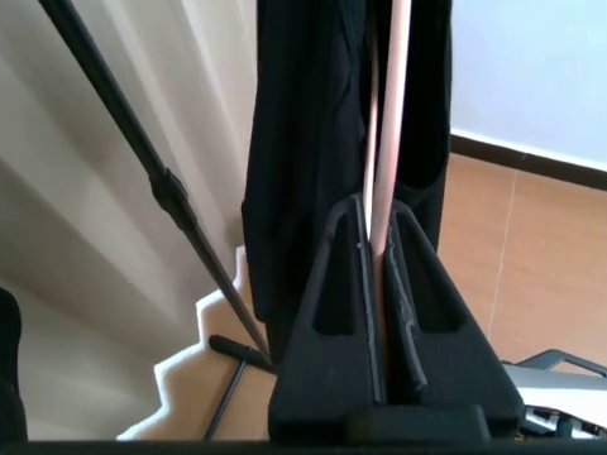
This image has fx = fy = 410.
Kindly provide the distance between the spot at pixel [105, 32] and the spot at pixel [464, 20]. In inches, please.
37.4
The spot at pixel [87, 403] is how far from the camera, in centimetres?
88.8
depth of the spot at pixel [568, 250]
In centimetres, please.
128.9
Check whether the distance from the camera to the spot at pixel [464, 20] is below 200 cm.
yes
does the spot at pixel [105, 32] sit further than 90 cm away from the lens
no
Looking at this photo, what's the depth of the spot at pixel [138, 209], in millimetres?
915
